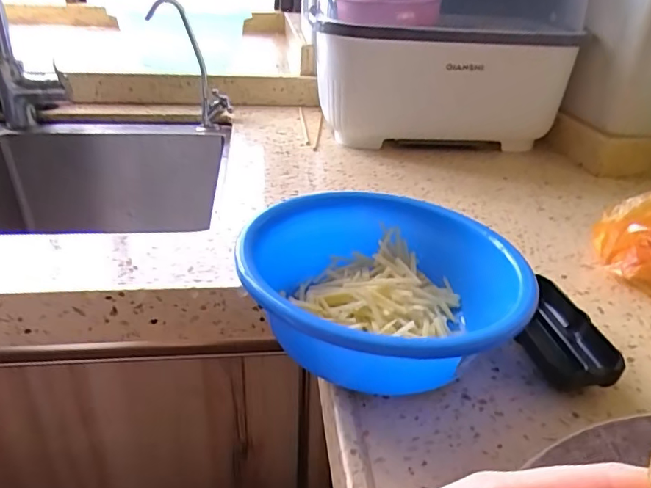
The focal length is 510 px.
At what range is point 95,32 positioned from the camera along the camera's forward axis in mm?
1277

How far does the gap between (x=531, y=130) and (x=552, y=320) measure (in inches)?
17.67

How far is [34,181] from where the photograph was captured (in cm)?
84.4

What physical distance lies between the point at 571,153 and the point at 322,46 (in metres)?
0.386

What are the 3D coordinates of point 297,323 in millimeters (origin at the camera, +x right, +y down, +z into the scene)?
(-15, 43, 275)

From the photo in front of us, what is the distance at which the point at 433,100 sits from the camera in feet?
2.446

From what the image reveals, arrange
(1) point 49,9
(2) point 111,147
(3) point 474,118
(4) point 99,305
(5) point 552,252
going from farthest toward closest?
(1) point 49,9
(2) point 111,147
(3) point 474,118
(5) point 552,252
(4) point 99,305

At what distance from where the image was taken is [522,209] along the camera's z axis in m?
0.583

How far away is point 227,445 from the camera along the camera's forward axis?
1.750 feet

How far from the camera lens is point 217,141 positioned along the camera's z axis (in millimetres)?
845

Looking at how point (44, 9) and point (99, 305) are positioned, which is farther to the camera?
point (44, 9)

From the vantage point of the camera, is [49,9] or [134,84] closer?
[134,84]

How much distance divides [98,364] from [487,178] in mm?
502

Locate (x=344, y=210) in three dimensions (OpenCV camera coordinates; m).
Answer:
(0.016, -0.028, 0.423)

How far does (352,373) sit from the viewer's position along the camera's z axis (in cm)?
30.7

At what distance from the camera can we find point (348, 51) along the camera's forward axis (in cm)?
68.3

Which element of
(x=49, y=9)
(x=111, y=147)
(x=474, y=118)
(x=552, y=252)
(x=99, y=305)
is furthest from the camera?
(x=49, y=9)

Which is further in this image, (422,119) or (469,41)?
(422,119)

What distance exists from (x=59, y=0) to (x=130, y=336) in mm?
1355

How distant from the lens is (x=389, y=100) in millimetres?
760

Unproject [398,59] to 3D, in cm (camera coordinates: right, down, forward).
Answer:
(9.7, -24.4, 67.4)

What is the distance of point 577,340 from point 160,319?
12.74 inches

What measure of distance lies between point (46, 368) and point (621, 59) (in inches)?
30.85
